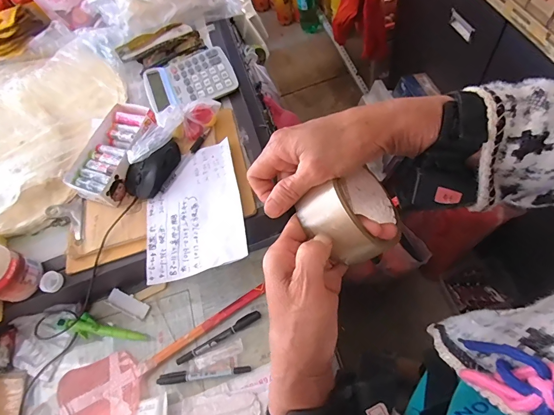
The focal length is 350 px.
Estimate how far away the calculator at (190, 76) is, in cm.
64.2
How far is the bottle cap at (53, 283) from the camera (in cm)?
53.3
